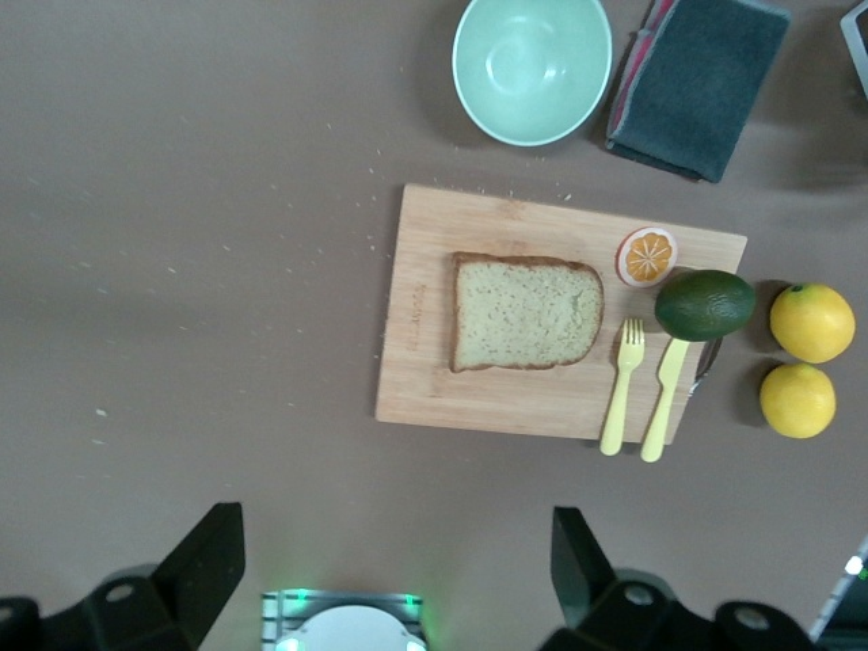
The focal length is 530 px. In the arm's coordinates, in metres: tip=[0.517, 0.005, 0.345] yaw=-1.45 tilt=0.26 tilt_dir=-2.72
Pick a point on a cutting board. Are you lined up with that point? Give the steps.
Cutting board: at (562, 400)
Where the gripper would land: (392, 258)
Gap right in the image ≈ 0.171 m
Gap up in the image ≈ -0.153 m
Image right, in the arm's axes = (cos(yaw), sin(yaw)) = (cos(-1.45), sin(-1.45)) = (0.121, -0.993)
Image up, in the arm's axes = (-sin(yaw), cos(yaw)) = (0.993, 0.121)
Move = gap right * image right + gap up * image up = 0.171 * (0.121, -0.993) + (-0.153) * (0.993, 0.121) = (-0.131, -0.188) m
New position = tip + move = (0.517, 0.005) + (-0.131, -0.188) = (0.386, -0.183) m
Length of the move = sqrt((-0.131)^2 + (-0.188)^2) = 0.229 m
Lined up (within 0.02 m)? 0.229 >= 0.02, so no
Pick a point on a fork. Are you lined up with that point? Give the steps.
Fork: at (631, 353)
Where the gripper would land: (392, 258)
Gap right in the image ≈ 0.232 m
Gap up in the image ≈ -0.096 m
Image right, in the arm's axes = (cos(yaw), sin(yaw)) = (cos(-1.45), sin(-1.45)) = (0.121, -0.993)
Image up, in the arm's axes = (-sin(yaw), cos(yaw)) = (0.993, 0.121)
Move = gap right * image right + gap up * image up = 0.232 * (0.121, -0.993) + (-0.096) * (0.993, 0.121) = (-0.067, -0.242) m
New position = tip + move = (0.517, 0.005) + (-0.067, -0.242) = (0.450, -0.237) m
Length of the move = sqrt((-0.067)^2 + (-0.242)^2) = 0.251 m
Lined up (within 0.02 m)? 0.251 >= 0.02, so no
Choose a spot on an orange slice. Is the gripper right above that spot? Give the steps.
Orange slice: at (648, 250)
Where the gripper would land: (392, 258)
Gap right in the image ≈ 0.238 m
Gap up in the image ≈ 0.007 m
Image right, in the arm's axes = (cos(yaw), sin(yaw)) = (cos(-1.45), sin(-1.45)) = (0.121, -0.993)
Image up, in the arm's axes = (-sin(yaw), cos(yaw)) = (0.993, 0.121)
Move = gap right * image right + gap up * image up = 0.238 * (0.121, -0.993) + 0.007 * (0.993, 0.121) = (0.036, -0.235) m
New position = tip + move = (0.517, 0.005) + (0.036, -0.235) = (0.553, -0.230) m
Length of the move = sqrt(0.036^2 + (-0.235)^2) = 0.238 m
Lined up (within 0.02 m)? 0.238 >= 0.02, so no
